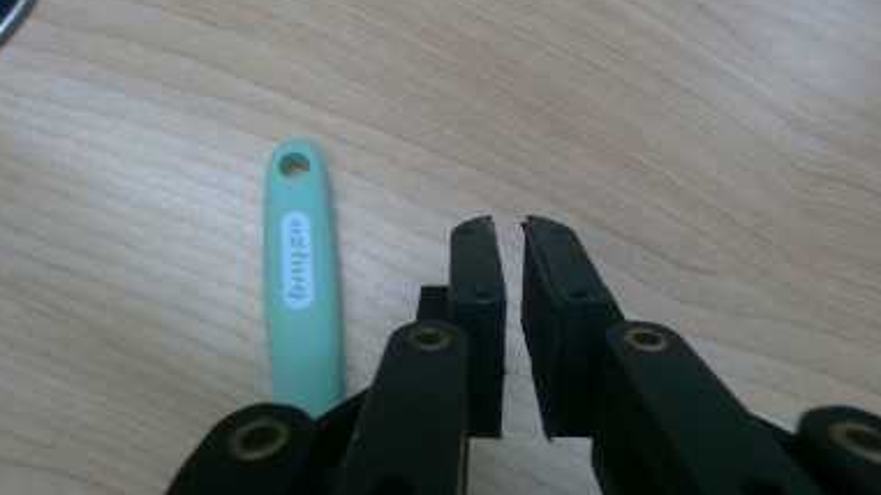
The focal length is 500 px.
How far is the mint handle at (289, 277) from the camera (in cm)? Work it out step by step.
Real span: about 1.7 cm
Edge pixels: (263, 279), (337, 276)
Span in the image = sqrt((337 - 263)^2 + (279 - 276)^2) = 74 px
Distance from the camera = focal length * real span / span in the image = 500 * 1.7 / 74 = 11.5 cm
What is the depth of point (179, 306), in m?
0.123
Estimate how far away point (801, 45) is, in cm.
17.9
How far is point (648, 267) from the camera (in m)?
0.143
